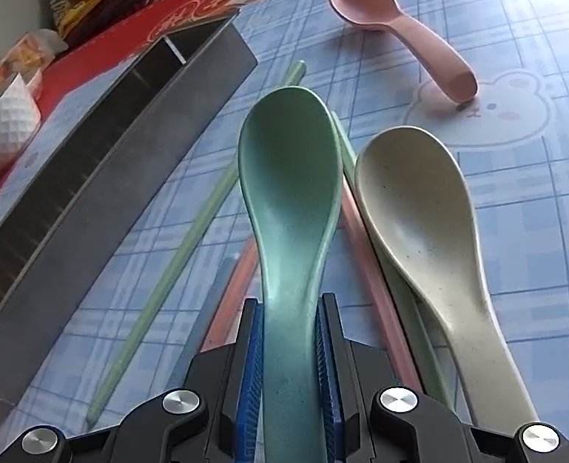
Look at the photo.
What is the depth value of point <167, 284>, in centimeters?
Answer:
20.8 centimeters
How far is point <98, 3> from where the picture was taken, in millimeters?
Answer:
808 millimeters
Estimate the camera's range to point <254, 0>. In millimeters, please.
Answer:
399 millimeters
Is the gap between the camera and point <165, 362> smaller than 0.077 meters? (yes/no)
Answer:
no
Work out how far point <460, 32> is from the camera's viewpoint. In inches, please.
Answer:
8.4 inches
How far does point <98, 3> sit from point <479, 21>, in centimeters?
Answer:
85.3 centimeters
